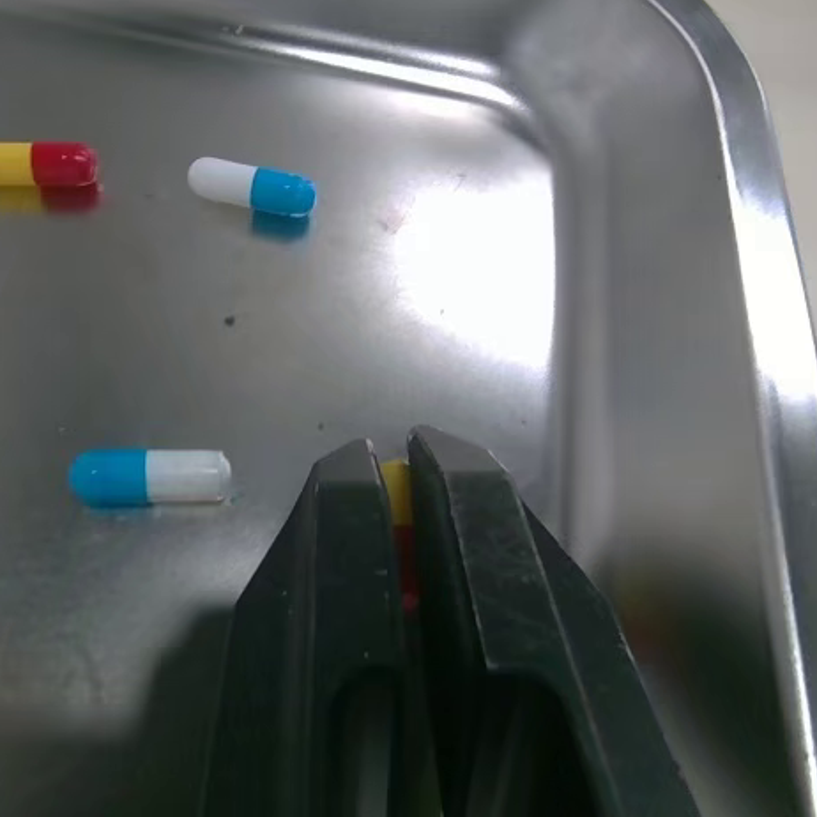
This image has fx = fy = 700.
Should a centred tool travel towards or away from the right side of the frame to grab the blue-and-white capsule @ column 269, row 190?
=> away from
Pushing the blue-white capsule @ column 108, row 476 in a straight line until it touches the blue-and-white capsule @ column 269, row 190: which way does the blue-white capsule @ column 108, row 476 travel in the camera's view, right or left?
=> right
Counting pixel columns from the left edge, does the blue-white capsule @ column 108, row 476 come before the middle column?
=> yes
